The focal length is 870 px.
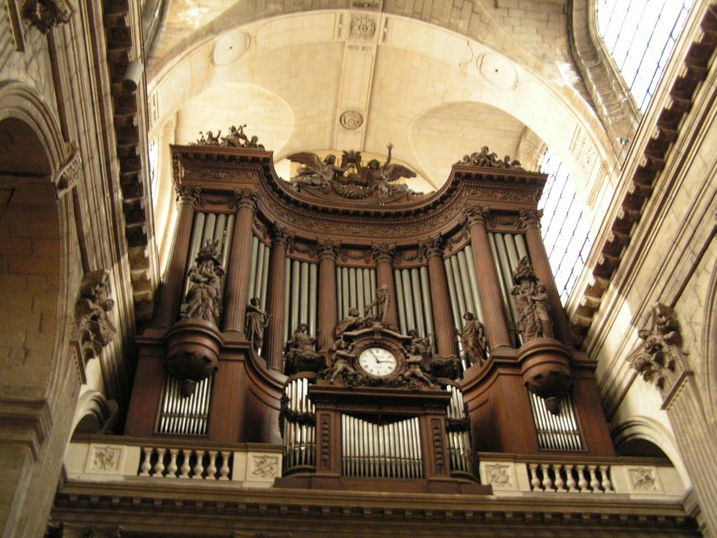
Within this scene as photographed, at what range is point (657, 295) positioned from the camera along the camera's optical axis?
11781 millimetres

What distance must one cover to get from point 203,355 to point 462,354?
170 inches

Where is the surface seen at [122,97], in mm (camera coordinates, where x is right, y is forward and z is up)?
(-2976, 10977, 2166)

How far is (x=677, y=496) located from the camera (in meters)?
10.8

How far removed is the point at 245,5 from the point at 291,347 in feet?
27.2

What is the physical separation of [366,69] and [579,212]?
20.0 ft

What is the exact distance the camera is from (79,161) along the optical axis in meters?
9.95

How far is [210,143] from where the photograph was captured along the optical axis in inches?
659

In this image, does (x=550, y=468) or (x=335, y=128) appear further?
(x=335, y=128)

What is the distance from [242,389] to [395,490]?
9.21 ft

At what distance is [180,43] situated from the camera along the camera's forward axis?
1692 cm

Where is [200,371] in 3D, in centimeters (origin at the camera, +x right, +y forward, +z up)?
(-215, 1184, -140)

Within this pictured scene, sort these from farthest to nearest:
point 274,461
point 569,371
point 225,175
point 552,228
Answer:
point 552,228, point 225,175, point 569,371, point 274,461

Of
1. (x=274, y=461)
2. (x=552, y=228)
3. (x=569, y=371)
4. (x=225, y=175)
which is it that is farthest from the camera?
(x=552, y=228)

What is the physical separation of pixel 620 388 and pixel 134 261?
290 inches

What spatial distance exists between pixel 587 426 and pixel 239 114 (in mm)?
12485

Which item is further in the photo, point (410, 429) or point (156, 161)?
point (156, 161)

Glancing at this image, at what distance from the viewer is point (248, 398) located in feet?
40.3

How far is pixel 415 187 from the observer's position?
21.7 meters

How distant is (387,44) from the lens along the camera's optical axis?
1975cm

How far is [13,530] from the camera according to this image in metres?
8.37

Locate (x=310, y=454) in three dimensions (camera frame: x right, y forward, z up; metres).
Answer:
(-0.61, 11.12, -2.37)

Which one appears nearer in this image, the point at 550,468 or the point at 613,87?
the point at 550,468
